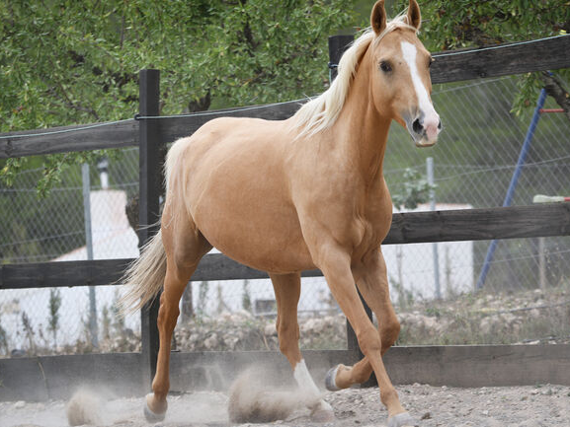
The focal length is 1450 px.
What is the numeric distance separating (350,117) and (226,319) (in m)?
10.1

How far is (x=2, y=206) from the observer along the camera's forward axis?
38.2 metres

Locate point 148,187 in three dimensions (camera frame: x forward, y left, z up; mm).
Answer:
(10493, 985, 186)

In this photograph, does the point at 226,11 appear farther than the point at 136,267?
Yes

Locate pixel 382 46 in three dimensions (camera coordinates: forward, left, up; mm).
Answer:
(6558, -442, 754)

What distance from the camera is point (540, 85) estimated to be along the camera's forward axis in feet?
37.2

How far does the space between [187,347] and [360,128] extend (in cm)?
739

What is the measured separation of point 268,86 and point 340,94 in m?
6.21

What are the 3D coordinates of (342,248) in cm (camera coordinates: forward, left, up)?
(688, -27, -16)

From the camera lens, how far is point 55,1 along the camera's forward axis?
1517 cm

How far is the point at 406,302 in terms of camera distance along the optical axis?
16.5 m

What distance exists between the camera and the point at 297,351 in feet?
28.3

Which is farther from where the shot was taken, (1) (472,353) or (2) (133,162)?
(2) (133,162)

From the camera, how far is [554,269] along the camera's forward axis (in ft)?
67.3

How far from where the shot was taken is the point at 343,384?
294 inches

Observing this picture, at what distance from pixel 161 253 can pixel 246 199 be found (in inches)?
74.5

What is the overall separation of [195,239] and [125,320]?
10.8 metres

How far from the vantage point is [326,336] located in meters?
14.2

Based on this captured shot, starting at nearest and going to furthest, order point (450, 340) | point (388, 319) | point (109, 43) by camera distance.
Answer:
point (388, 319), point (450, 340), point (109, 43)

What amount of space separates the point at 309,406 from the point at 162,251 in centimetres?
218

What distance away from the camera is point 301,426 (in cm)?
761

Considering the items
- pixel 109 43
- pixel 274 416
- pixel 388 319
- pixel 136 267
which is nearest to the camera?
pixel 388 319

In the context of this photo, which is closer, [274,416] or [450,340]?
[274,416]
